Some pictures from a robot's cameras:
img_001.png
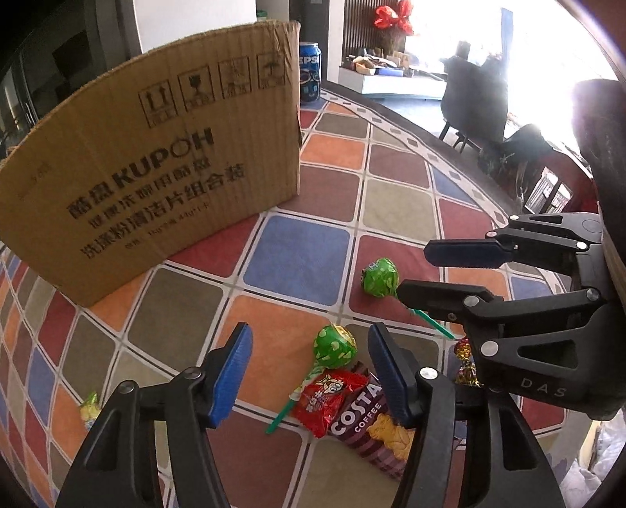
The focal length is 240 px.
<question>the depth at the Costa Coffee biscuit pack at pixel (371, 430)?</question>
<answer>108 millimetres.</answer>
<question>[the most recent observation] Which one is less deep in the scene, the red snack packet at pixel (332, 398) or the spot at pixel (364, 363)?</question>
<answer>The red snack packet at pixel (332, 398).</answer>
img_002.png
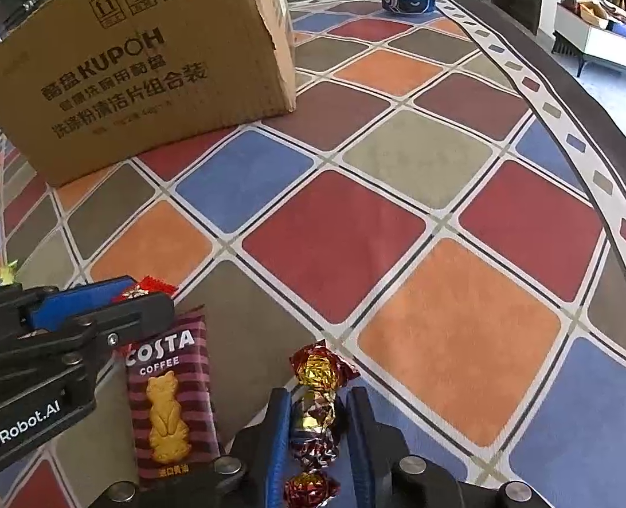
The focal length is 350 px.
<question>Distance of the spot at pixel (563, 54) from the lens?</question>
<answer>Roughly 1609 millimetres from the viewpoint.</answer>
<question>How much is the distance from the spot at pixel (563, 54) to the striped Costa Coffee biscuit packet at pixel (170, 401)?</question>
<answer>The distance is about 2651 millimetres.</answer>
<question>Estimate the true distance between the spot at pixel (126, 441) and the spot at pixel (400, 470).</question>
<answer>They're about 124 millimetres apart.</answer>
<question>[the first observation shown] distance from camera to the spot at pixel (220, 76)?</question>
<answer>It's roughly 89 millimetres from the lens.</answer>
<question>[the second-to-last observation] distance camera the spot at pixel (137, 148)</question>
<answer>Maybe 93 millimetres.</answer>
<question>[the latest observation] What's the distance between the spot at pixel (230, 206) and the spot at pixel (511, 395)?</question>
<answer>Around 165 millimetres, point to point.</answer>
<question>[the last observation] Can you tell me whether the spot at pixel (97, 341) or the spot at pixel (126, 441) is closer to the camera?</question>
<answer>The spot at pixel (97, 341) is nearer.</answer>
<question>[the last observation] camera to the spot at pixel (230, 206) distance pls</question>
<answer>It's roughly 192 millimetres from the lens.</answer>
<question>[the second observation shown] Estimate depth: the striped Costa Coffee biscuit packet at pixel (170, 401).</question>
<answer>I'd estimate 125 millimetres.</answer>
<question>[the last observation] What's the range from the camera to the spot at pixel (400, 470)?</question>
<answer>It's roughly 69 millimetres from the lens.</answer>
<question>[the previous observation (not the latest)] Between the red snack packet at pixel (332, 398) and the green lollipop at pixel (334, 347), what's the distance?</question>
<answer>They're about 27 millimetres apart.</answer>
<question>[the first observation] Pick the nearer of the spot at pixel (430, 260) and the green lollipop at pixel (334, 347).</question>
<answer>The green lollipop at pixel (334, 347).</answer>
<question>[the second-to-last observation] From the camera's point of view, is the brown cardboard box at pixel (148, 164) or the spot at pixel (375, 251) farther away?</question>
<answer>The spot at pixel (375, 251) sits farther back.</answer>
